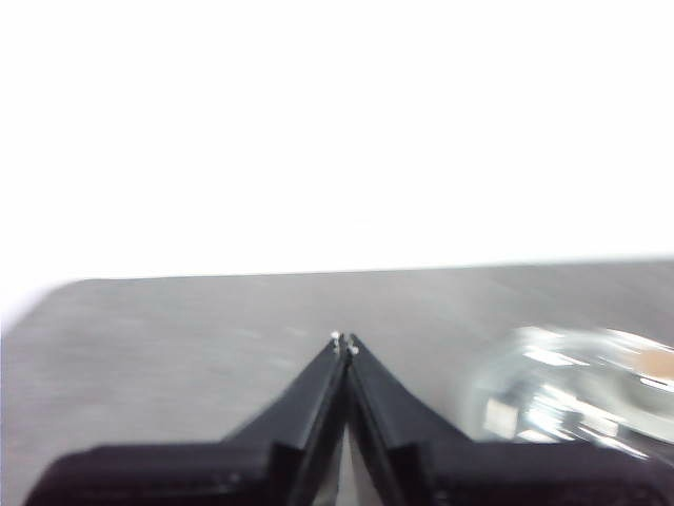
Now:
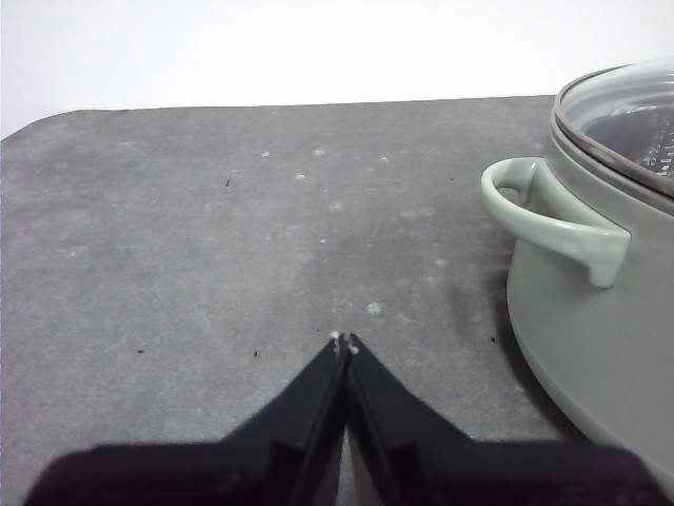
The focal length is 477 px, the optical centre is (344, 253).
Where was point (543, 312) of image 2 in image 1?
out of view
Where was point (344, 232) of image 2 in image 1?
hidden
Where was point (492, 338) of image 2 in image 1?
out of view
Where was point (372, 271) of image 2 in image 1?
hidden
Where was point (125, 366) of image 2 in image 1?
out of view
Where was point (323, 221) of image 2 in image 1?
hidden
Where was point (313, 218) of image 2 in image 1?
hidden
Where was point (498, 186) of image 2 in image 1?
hidden
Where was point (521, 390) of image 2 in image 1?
out of view
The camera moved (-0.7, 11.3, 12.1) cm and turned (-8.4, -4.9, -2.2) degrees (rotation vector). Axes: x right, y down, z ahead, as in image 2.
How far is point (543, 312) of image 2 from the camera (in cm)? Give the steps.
Match in image 1: out of view, so can't triangulate
Estimated depth: about 22.8 cm
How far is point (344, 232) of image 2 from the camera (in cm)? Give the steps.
Match in image 1: hidden, so can't triangulate
Estimated depth: about 41.3 cm
